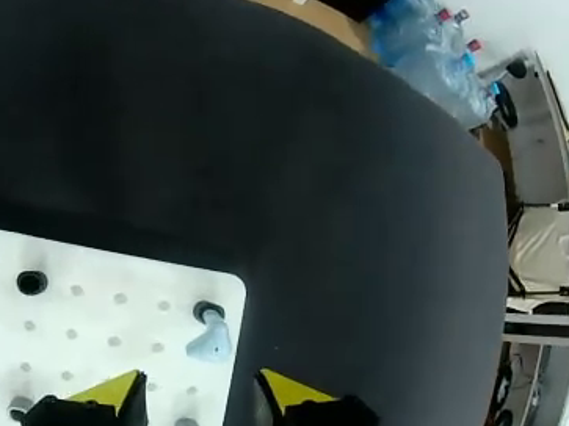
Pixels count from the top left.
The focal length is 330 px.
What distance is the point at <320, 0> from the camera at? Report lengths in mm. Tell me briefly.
The estimated depth of the point at <320, 0> from the camera is 1427mm.
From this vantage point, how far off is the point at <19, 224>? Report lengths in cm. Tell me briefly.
The estimated depth of the point at <19, 224> from the camera is 11.4cm.
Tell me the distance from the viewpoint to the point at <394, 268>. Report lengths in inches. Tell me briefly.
The camera sees the point at <394, 268> at a depth of 9.1in.
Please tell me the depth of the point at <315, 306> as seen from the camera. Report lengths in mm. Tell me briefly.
From where the picture was taken, the point at <315, 306> is about 189mm away.
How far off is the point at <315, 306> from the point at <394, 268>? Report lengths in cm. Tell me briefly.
The point at <394, 268> and the point at <315, 306> sit about 7.6cm from each other.
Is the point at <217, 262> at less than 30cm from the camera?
yes
